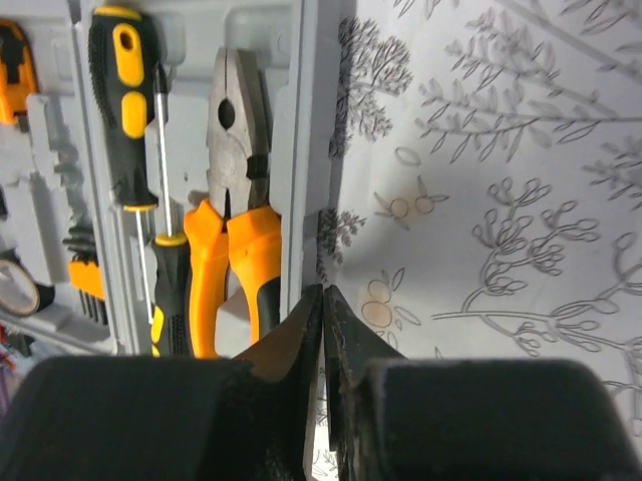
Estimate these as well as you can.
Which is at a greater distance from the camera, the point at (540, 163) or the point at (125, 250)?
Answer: The point at (125, 250).
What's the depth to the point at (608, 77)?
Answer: Around 9.6 centimetres.
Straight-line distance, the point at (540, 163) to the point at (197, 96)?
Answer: Approximately 12.4 centimetres.
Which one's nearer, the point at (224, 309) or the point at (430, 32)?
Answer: the point at (430, 32)
